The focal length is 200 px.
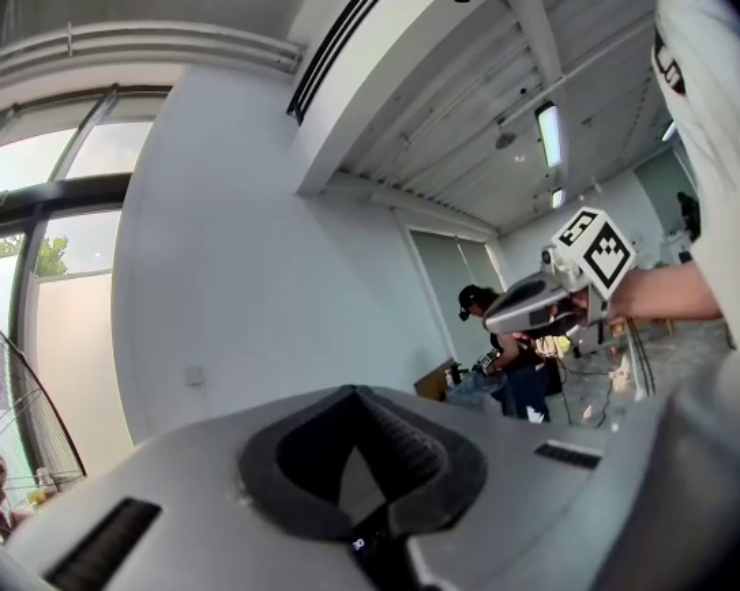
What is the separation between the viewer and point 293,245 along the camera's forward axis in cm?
123.5

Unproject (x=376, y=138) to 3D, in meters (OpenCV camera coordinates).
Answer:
(0.071, -1.255, 1.389)

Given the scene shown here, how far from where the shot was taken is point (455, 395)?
1.46m

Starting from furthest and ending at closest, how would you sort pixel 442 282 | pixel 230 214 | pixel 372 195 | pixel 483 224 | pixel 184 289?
1. pixel 483 224
2. pixel 442 282
3. pixel 372 195
4. pixel 230 214
5. pixel 184 289

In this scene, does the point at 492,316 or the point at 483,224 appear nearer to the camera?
the point at 492,316

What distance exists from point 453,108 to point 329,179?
3.820 feet

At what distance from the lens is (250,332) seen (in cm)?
92.6

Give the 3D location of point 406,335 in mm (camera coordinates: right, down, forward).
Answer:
(291, 319, 1607)

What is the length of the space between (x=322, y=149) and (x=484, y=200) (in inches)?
119.08

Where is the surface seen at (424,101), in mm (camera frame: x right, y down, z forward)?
(422, -1405, 1128)

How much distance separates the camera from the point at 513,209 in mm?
3729

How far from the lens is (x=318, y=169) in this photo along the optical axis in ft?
4.08

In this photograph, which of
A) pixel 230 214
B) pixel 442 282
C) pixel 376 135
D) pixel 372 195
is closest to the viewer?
pixel 230 214

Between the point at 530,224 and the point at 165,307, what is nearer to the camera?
the point at 165,307

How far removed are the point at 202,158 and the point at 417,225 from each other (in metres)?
2.30

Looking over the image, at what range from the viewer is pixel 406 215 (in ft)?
7.50

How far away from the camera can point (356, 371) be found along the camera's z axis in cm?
123.0

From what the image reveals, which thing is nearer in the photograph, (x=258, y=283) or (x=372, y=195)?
(x=258, y=283)

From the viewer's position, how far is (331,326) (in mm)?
1225

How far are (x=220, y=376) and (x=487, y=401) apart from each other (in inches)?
61.75

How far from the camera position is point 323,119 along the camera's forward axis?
1.01 meters

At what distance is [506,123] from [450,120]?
18.77 inches

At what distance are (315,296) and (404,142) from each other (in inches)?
58.20
